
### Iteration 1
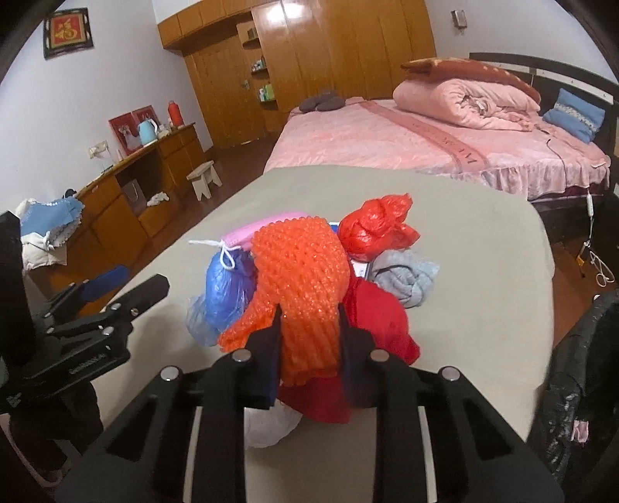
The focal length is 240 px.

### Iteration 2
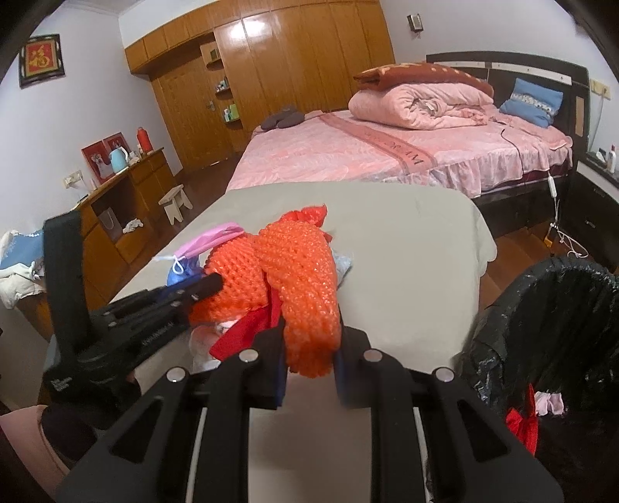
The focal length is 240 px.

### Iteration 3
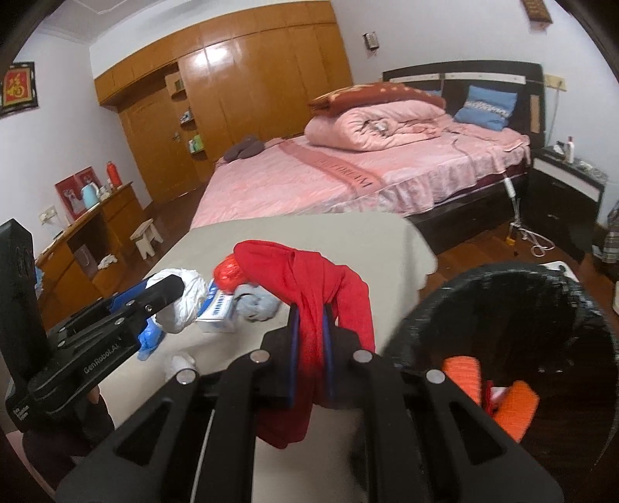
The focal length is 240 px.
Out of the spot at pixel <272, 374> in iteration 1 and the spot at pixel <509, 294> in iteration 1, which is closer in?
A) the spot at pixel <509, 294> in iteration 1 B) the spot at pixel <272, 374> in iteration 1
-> B
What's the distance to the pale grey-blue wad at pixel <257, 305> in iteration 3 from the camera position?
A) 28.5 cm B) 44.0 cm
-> A
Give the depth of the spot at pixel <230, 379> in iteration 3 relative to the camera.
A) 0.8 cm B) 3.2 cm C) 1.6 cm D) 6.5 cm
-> D
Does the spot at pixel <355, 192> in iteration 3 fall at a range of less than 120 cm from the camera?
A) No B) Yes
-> B
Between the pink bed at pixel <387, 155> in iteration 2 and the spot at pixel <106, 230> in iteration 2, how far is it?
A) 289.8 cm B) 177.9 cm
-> B
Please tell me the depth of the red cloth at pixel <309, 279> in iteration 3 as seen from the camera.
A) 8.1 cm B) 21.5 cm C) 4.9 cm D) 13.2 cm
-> D
